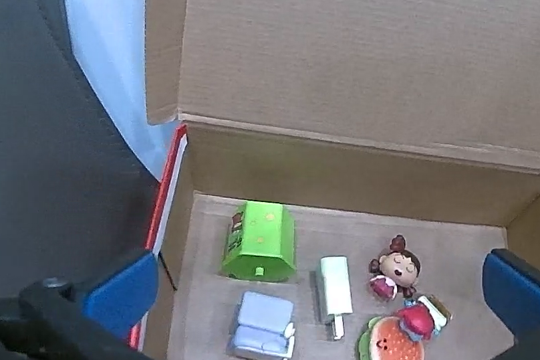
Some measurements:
From this vantage point, how far off is the green toy house at x=258, y=251? Use centimeters. Leave out the unit. 37
For my lab report, what is the width of the green toy house at x=258, y=251? Use centimeters. Leave out the unit. 5
